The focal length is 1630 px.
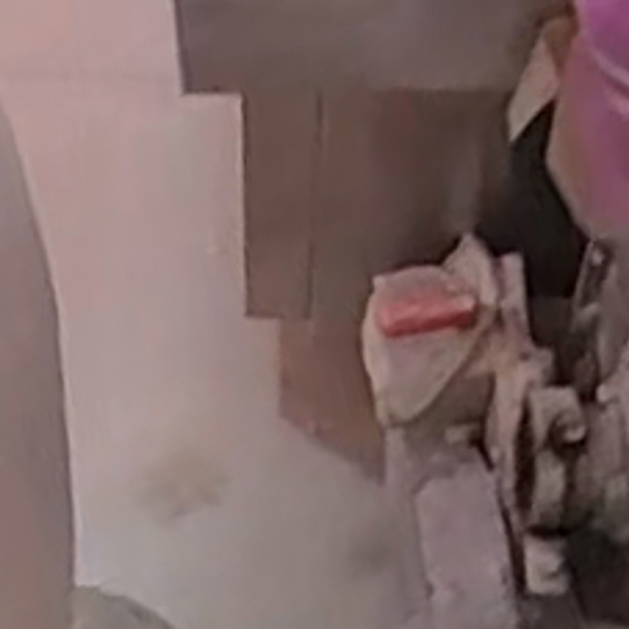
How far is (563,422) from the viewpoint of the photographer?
99.2 centimetres

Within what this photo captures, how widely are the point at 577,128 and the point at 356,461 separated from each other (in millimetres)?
901

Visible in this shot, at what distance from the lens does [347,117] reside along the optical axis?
1079 millimetres

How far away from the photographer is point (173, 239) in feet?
5.001

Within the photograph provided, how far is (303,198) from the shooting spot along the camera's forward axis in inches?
46.39

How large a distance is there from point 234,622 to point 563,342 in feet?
1.473

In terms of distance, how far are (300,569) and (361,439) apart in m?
0.133

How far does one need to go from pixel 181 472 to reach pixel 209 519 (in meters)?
0.049

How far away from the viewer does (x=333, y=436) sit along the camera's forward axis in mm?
1532

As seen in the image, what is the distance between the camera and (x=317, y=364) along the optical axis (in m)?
1.546

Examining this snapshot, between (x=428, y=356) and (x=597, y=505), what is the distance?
17.4cm

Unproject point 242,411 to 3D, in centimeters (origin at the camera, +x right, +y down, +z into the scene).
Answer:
(-6.6, 8.8, 152.5)

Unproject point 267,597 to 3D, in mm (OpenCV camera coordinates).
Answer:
(-40, 245, 1458)

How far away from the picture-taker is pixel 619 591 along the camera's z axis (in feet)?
3.311

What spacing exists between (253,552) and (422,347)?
0.401 m

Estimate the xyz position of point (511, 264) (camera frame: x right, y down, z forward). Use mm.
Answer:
(139, -35, 1148)

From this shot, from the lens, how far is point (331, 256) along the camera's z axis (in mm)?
1268

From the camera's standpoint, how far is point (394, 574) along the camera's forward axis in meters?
1.478
